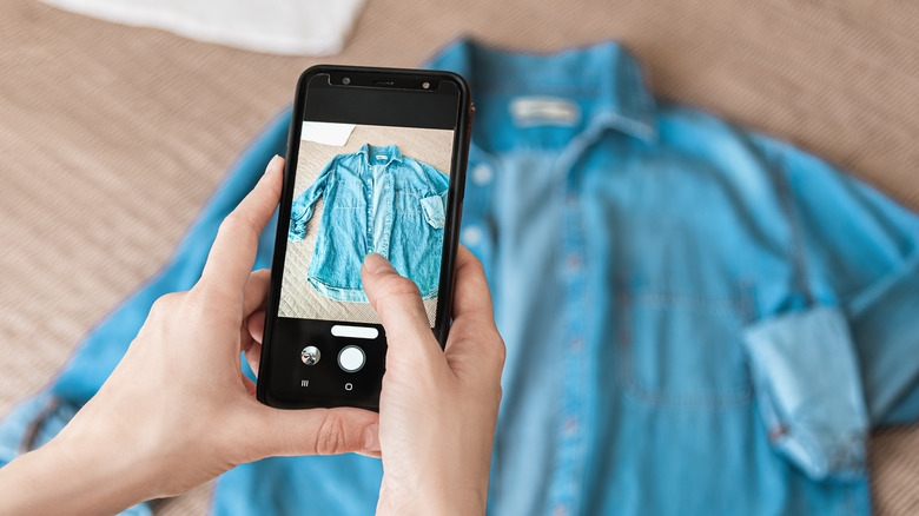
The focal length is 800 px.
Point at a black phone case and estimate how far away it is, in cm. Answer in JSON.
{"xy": [289, 197], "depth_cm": 38.1}
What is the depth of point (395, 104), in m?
0.389
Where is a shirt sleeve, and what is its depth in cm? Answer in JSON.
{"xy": [839, 321], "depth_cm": 54.8}
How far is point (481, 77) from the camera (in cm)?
63.1
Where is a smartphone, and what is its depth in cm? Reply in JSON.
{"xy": [354, 213], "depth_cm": 37.9}
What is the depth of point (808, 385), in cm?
53.3
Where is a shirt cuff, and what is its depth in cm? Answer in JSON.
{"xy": [811, 391], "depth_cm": 53.2}
